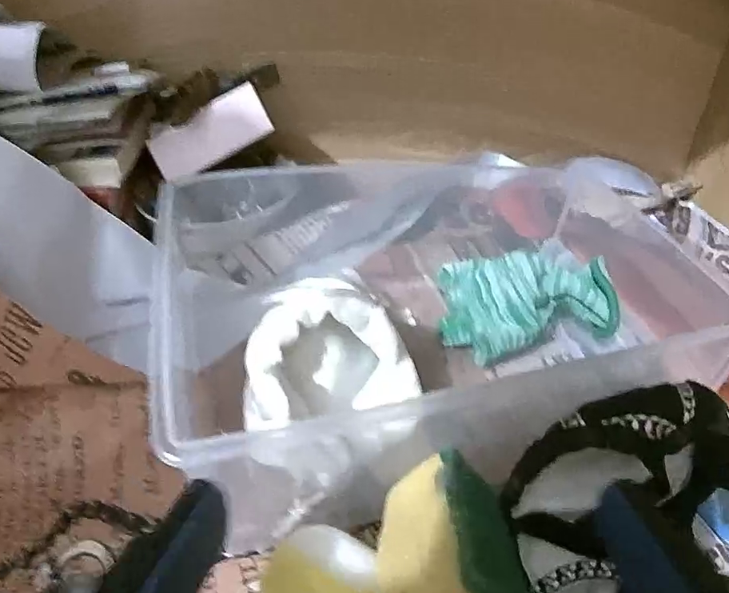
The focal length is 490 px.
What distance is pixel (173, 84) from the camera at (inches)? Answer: Around 12.5 inches.
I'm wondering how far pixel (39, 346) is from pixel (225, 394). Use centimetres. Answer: Around 9.2 centimetres.
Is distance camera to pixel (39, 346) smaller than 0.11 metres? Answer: No.
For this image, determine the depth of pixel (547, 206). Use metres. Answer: Around 0.319 metres.
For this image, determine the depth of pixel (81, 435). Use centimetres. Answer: Around 19.3 centimetres.
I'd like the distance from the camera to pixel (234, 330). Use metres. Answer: Around 0.255 metres.
